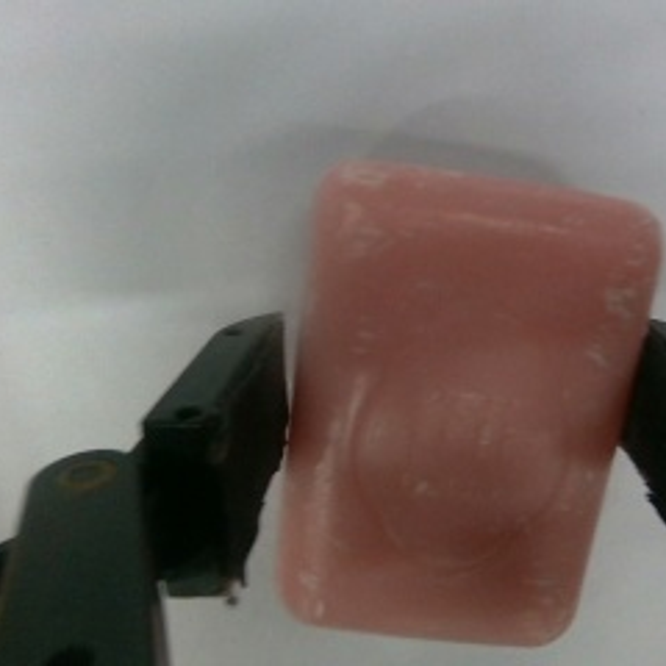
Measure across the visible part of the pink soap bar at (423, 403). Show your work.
Physical span ≈ 4.4 cm
Opposite edges: (299, 387), (621, 429)
Apparent span = √((621 − 299)² + (429 − 387)²) = 325 px
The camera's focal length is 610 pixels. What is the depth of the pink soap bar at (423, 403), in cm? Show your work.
Depth = focal length × physical span / apparent span = 610 × 4.4 / 325 = 8.3 cm
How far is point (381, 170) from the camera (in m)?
0.078
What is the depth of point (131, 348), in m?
0.115
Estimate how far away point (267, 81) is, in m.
0.105
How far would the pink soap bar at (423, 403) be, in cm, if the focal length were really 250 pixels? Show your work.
Depth = focal length × physical span / apparent span = 250 × 4.4 / 325 = 3.4 cm
